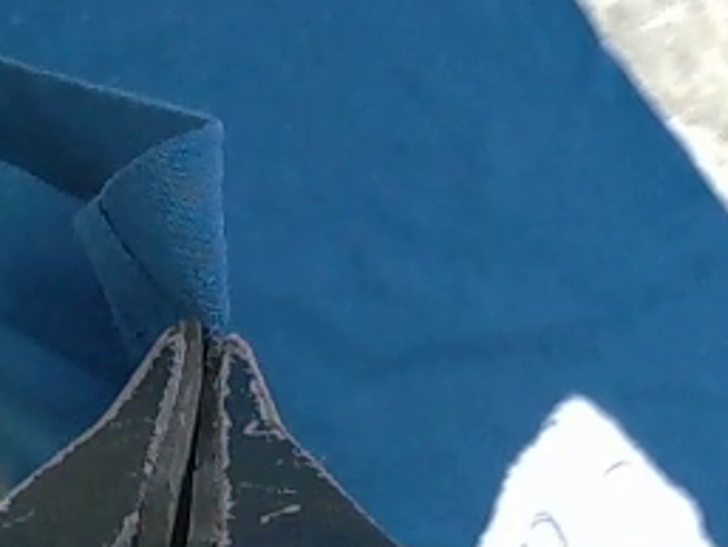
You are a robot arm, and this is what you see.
The spot at pixel <120, 443> and the spot at pixel <372, 177> differ in depth, and the closer of them is the spot at pixel <120, 443>.
The camera is separated from the spot at pixel <378, 12> by 40.0 cm.
distance from the spot at pixel <131, 69> to the spot at pixel <120, 443> is roughly 25.6 cm
The range from the camera to the spot at pixel <247, 539> is 8.1 cm.
Measured point to point, the spot at pixel <372, 177> and the spot at pixel <301, 126> are 3.3 cm apart.
Looking at the spot at pixel <630, 299> and the spot at pixel <301, 126>, the one further back is the spot at pixel <630, 299>.
